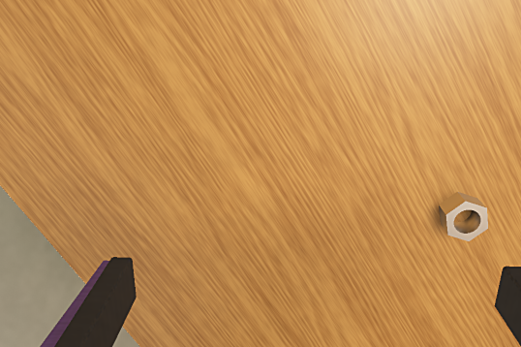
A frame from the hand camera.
**Does the direction the gripper faces take it within 50 mm of the spot at pixel 225,48?
1) No 2) Yes**
1

**Does the direction the gripper faces take it within 40 mm of the nut located at 470,223?
1) Yes 2) No**
2

**can u tell if the spot at pixel 482,1 is left or right of gripper
1) left 2) right**
2

**what's the forward distance to the nut located at 470,223 from the fingertips along the approach axis
1) 85 mm 2) 140 mm**
1

